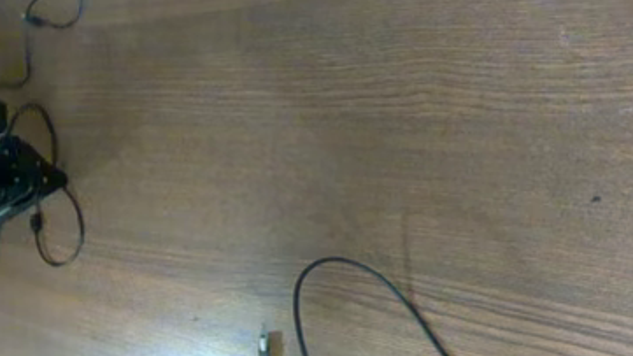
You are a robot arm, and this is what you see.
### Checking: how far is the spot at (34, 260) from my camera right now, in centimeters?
70.2 cm

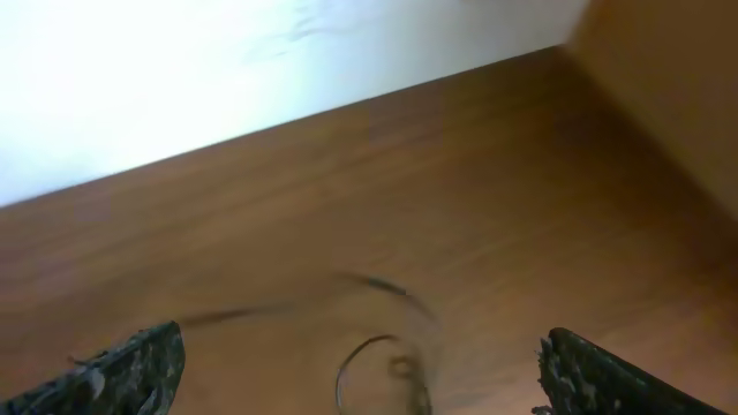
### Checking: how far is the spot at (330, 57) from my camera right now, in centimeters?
48.0 cm

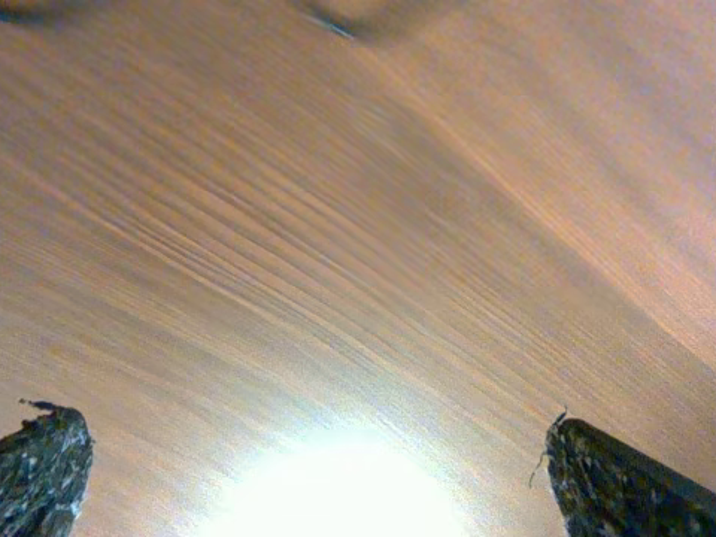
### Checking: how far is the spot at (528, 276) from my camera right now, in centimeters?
24.1 cm

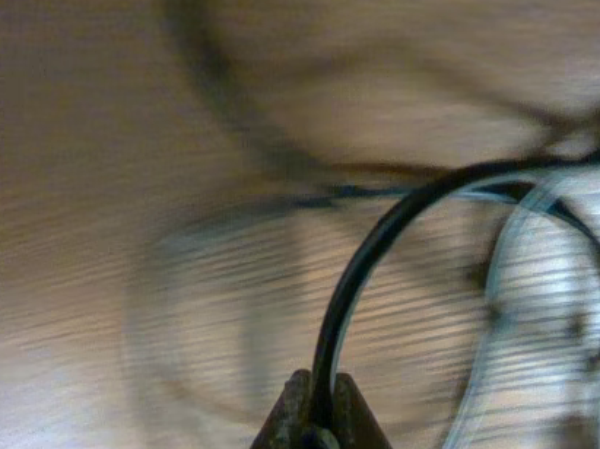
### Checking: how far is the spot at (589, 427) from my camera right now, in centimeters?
11.0 cm

